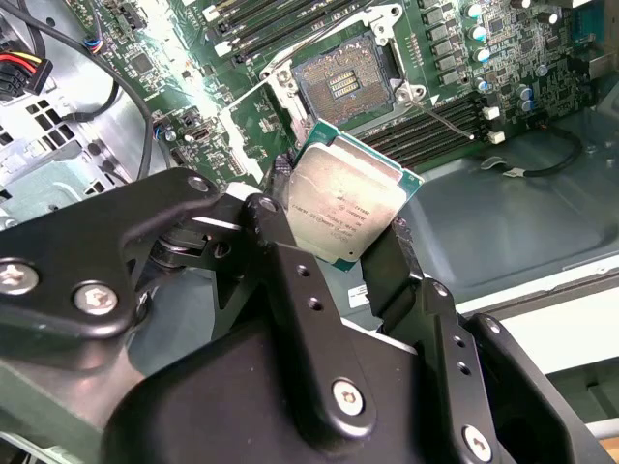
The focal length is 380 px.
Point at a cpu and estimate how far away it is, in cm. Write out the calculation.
Pixel: (348, 198)
Endpoints: (292, 171), (386, 226)
Size in pixels = √((386 - 292)² + (226 - 171)²) = 109 px
Actual size ≈ 4.2 cm
Distance from the camera = focal length · actual size / size in pixels = 380 · 4.2 / 109 = 14.6 cm
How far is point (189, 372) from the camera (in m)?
0.061
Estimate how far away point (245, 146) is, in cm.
29.8
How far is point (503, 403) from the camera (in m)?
0.098
